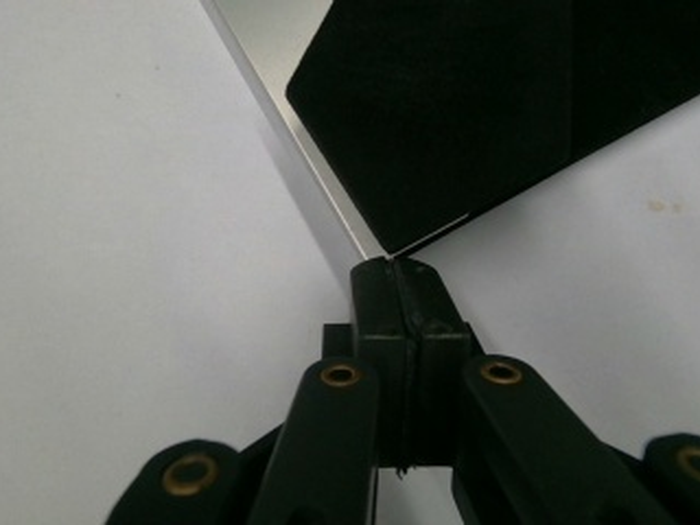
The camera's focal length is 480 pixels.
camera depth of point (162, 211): 12 centimeters.
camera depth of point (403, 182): 12 centimeters.
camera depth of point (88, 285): 12 centimeters.
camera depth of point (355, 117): 12 centimeters.
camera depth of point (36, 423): 11 centimeters.
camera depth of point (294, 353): 11 centimeters.
